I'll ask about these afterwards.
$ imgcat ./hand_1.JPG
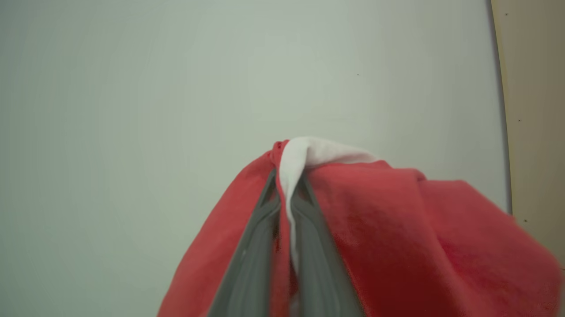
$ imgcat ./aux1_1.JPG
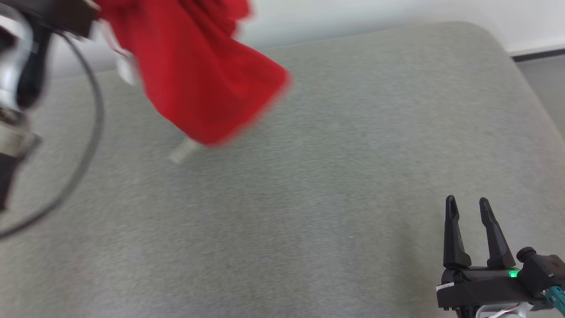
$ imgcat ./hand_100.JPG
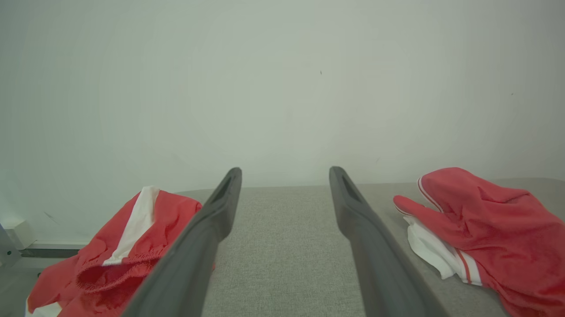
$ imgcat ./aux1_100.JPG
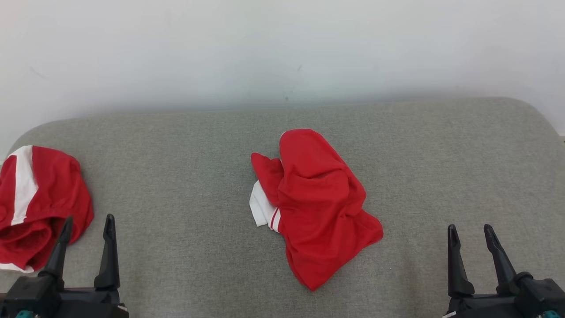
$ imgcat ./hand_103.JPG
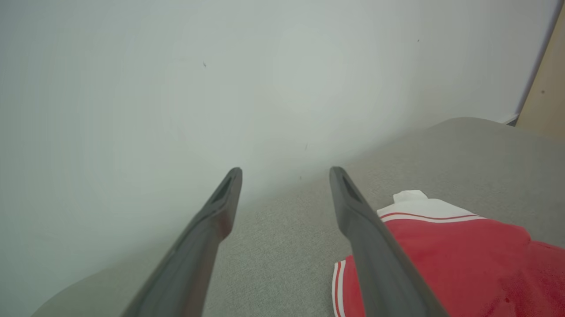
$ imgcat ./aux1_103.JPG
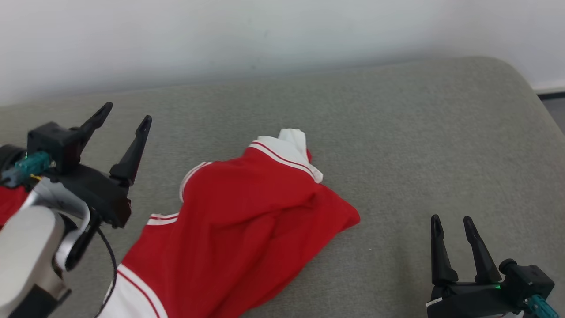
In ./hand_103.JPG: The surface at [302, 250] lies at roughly 31 centimetres from the camera.
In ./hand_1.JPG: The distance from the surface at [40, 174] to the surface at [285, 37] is 49 centimetres.
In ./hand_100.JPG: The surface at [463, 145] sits 64 centimetres from the camera.
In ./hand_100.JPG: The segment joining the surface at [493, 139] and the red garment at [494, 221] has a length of 58 centimetres.
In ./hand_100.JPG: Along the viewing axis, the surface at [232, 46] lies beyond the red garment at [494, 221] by 29 centimetres.
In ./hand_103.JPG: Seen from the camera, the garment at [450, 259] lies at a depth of 21 centimetres.
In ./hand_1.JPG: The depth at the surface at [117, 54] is 37 centimetres.
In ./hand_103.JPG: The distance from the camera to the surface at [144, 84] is 38 centimetres.
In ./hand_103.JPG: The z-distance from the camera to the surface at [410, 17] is 55 centimetres.
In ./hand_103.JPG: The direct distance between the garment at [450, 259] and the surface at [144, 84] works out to 51 centimetres.
